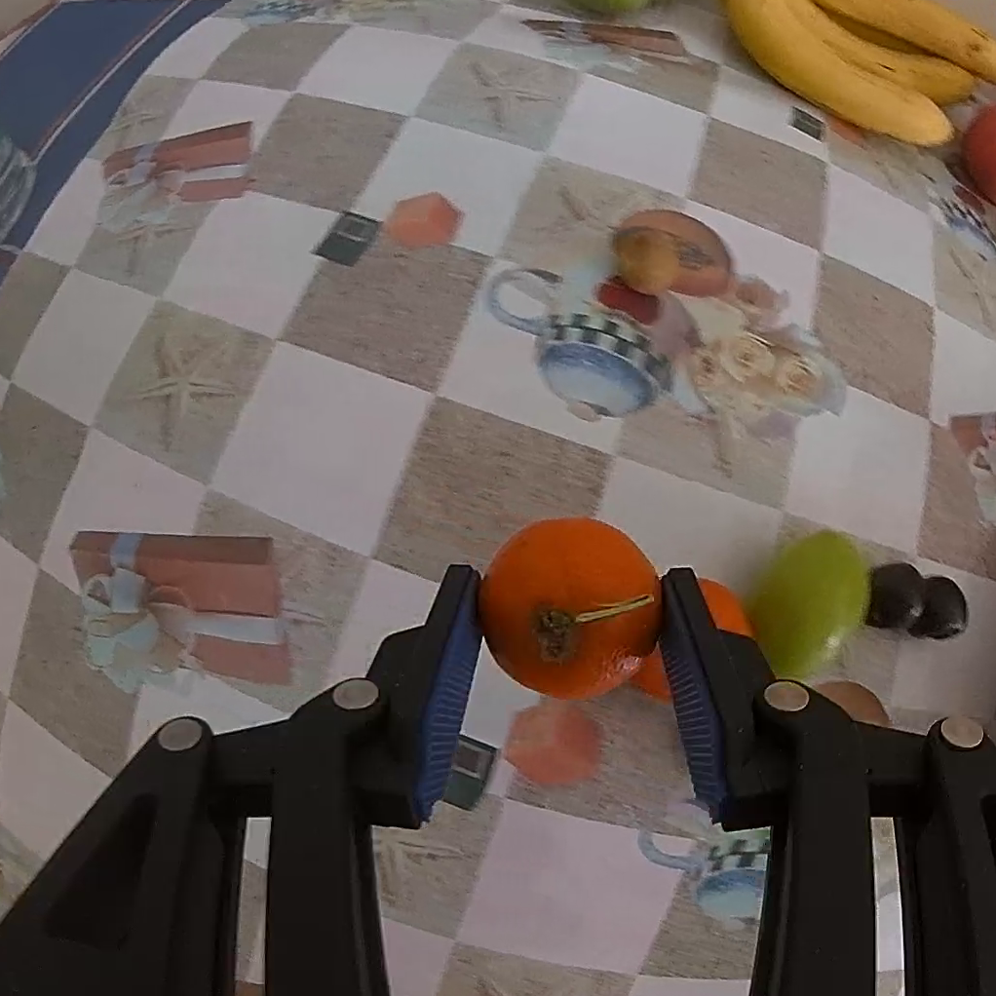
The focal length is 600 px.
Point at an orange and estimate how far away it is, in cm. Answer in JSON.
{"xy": [571, 593], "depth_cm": 10.1}
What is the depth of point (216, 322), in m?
0.21
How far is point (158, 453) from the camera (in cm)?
18.7
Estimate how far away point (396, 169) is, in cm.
23.7
